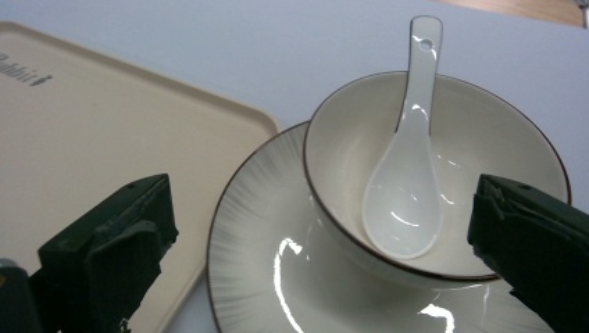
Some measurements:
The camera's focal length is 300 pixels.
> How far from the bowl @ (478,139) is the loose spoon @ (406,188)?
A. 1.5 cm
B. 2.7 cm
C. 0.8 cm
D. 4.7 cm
D. 4.7 cm
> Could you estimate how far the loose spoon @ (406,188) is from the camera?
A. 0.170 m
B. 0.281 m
A. 0.170 m
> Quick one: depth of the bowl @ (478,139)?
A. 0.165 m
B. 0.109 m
A. 0.165 m
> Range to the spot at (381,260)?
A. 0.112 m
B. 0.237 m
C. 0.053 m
A. 0.112 m
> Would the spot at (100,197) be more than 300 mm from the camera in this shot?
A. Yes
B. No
B. No
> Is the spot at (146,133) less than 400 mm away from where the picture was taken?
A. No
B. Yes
B. Yes
